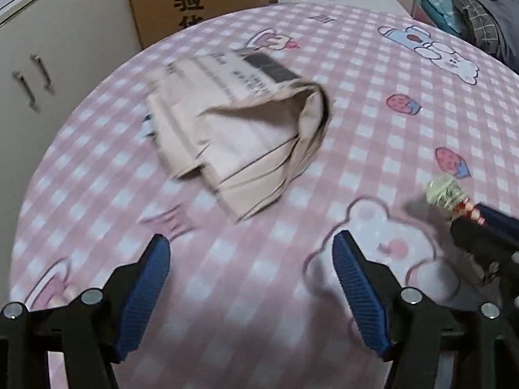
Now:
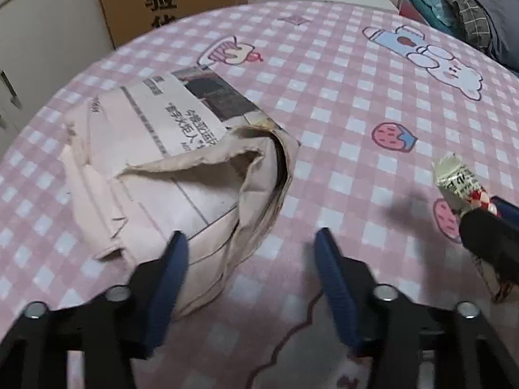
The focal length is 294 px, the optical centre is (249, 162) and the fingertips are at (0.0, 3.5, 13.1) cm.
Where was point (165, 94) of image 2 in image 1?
[229, 64]
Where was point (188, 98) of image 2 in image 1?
[247, 67]
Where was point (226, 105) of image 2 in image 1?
[277, 74]
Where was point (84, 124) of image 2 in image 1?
[166, 80]
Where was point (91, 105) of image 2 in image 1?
[167, 69]
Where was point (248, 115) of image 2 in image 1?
[295, 79]
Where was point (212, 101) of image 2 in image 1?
[267, 70]
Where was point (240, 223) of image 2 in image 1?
[301, 136]
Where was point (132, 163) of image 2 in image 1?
[211, 105]
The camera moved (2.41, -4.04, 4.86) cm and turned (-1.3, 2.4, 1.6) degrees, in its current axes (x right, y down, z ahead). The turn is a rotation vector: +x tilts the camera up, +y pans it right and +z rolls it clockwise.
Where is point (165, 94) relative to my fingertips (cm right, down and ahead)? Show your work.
Same point in image 1: (229, 64)
Lens distortion: small
With the camera's turn undone = (229, 64) rotated by (1.3, -2.4, -1.6) degrees = (214, 57)
Parallax in x = 214 - 165 = 49 px
Pixels from centre = 214 - 249 = -35 px
Depth = (focal length * move right - pixels from centre * move ahead) / parallax = (294 * 2.41 - (-35) * 4.86) / 49 = (708.54 - (-170.1)) / 49 = 878.64 / 49 = 17.9 cm
Right of the camera ≈ -5.4 cm
Down from the camera ≈ -4.3 cm
Offset = (right, down, depth) - fingertips = (-5.4, -4.3, 17.9) - (0.0, 3.5, 13.1) = (-5.4, -7.8, 4.8) cm
Is that point where the fingertips would close? no
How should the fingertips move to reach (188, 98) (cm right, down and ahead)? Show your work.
Same point in image 1: (247, 67)
Lens distortion: small
With the camera's turn undone = (247, 67) rotated by (1.3, -2.4, -1.6) degrees = (232, 60)
Parallax in x = 232 - 188 = 44 px
Pixels from centre = 232 - 249 = -17 px
Depth = (focal length * move right - pixels from centre * move ahead) / parallax = (294 * 2.41 - (-17) * 4.86) / 44 = (708.54 - (-82.62)) / 44 = 791.16 / 44 = 18.0 cm
Right of the camera ≈ -3.9 cm
Down from the camera ≈ -4.0 cm
Offset = (right, down, depth) - fingertips = (-3.9, -4.0, 18.0) - (0.0, 3.5, 13.1) = (-3.9, -7.5, 4.9) cm
Is that point where the fingertips would close? no
